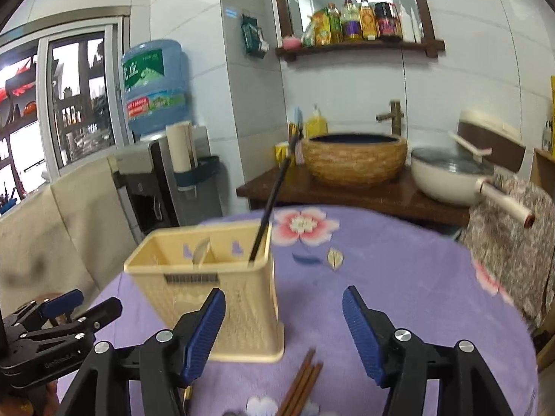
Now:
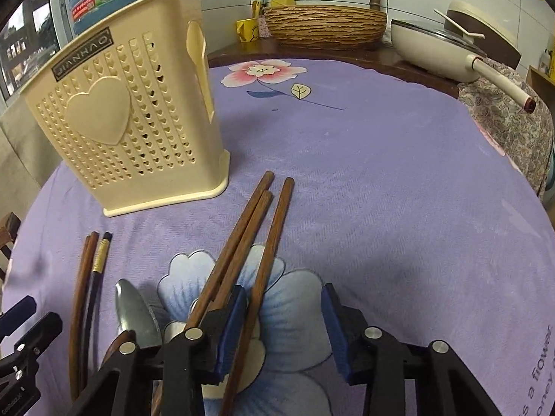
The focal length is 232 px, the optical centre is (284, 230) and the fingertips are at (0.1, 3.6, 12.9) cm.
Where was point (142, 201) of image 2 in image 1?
[221, 356]
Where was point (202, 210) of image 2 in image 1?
[267, 370]
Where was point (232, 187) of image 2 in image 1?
[287, 355]
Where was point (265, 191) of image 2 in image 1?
[308, 365]
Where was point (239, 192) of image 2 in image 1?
[292, 359]
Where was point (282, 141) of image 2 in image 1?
[321, 317]
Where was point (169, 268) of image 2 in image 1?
[246, 405]
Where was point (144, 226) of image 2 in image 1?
[224, 374]
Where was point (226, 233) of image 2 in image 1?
[284, 388]
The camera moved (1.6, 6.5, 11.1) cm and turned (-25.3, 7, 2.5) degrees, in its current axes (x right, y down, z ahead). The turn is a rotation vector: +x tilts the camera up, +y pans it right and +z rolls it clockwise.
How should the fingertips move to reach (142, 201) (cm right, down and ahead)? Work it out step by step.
In image 1: (221, 356)
Lens distortion: too large to triangulate
Depth ≈ 17.2 cm
Right of the camera ≈ -12.3 cm
Down from the camera ≈ -2.6 cm
From the fingertips = (right, down, depth) - fingertips = (-12.3, -2.6, 17.2) - (0.1, 3.6, 12.9) = (-12.4, -6.2, 4.3) cm
Between the fingers? no
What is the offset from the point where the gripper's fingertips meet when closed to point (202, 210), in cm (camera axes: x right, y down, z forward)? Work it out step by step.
In image 1: (267, 370)
Lens distortion: too large to triangulate
Depth ≈ 17.0 cm
Right of the camera ≈ -6.3 cm
Down from the camera ≈ -1.5 cm
From the fingertips = (right, down, depth) - fingertips = (-6.3, -1.5, 17.0) - (0.1, 3.6, 12.9) = (-6.4, -5.1, 4.1) cm
Between the fingers? no
